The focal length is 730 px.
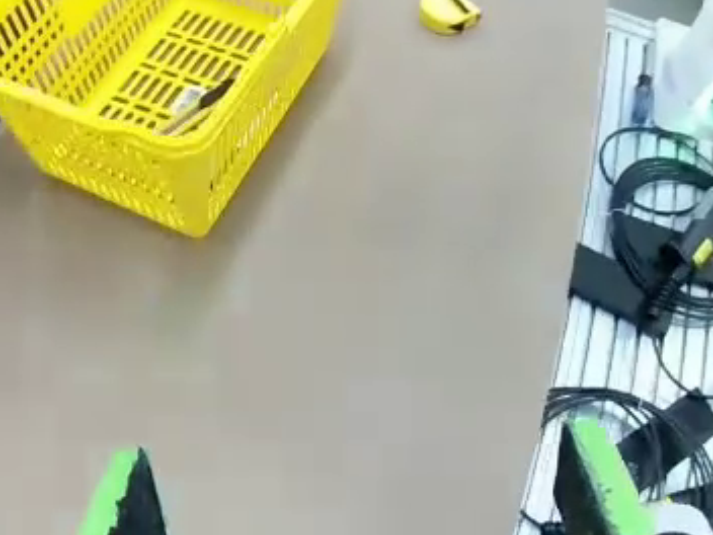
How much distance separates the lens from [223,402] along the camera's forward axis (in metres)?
0.584

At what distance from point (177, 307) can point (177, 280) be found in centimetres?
2.6

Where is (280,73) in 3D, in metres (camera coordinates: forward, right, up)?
(0.605, -0.064, 0.164)

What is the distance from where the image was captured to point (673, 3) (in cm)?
220.1

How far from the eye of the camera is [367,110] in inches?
29.14

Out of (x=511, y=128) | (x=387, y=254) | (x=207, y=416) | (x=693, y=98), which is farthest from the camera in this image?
(x=693, y=98)

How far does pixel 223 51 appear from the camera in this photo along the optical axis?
758 millimetres

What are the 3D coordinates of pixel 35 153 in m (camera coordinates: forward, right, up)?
(0.599, -0.283, 0.099)

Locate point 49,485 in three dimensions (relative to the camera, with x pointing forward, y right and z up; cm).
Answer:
(53.5, -24.3, -17.8)

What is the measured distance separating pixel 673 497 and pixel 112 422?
21.55 inches

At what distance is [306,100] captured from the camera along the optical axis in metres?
0.740

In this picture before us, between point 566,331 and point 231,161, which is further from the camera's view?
point 566,331

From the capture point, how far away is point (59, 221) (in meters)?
0.649

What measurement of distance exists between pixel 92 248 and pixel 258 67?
248 millimetres

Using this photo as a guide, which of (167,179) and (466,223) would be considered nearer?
(167,179)

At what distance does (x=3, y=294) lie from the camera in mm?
609

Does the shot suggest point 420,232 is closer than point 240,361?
No

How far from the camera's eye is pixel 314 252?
65.6 cm

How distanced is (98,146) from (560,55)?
0.539m

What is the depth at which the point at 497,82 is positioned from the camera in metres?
0.774

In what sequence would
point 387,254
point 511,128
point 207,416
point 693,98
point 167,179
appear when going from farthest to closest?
point 693,98 > point 511,128 > point 387,254 > point 207,416 > point 167,179

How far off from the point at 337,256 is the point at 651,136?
544 millimetres

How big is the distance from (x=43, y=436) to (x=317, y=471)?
0.740 feet
